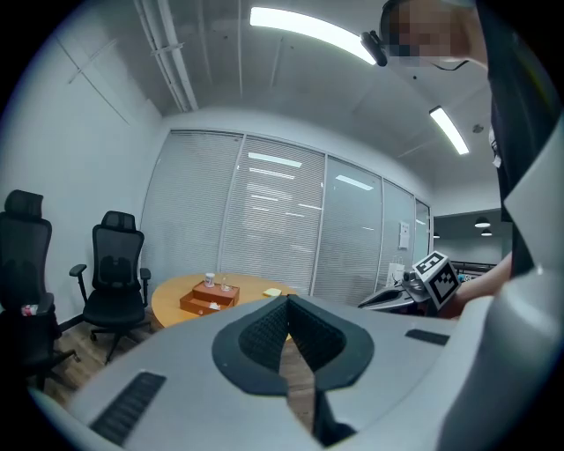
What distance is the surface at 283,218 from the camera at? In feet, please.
4.8 feet.
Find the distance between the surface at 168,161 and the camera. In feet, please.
4.1 feet.
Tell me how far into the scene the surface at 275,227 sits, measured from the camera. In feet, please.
4.7 feet.
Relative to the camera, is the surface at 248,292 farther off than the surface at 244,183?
No.
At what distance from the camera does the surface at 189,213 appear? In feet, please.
4.2 feet.
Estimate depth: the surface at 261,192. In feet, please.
4.7 feet.
